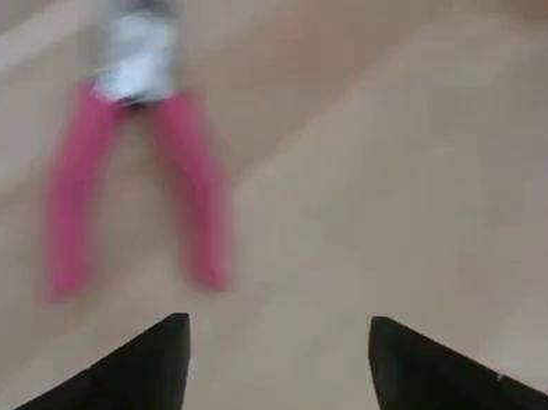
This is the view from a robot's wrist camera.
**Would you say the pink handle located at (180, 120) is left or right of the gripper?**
left

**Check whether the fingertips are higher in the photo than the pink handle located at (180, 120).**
no

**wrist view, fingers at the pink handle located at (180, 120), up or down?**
up

